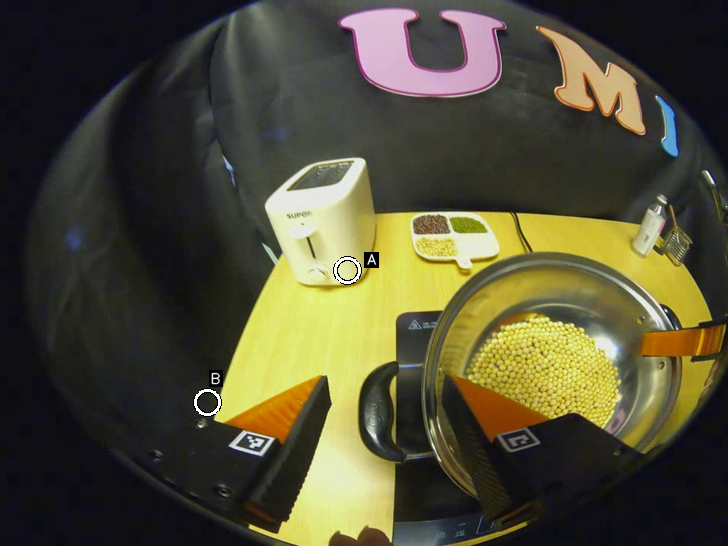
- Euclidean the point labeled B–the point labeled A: 49.2 centimeters
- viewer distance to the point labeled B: 39.9 centimeters
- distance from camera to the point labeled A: 34.2 centimeters
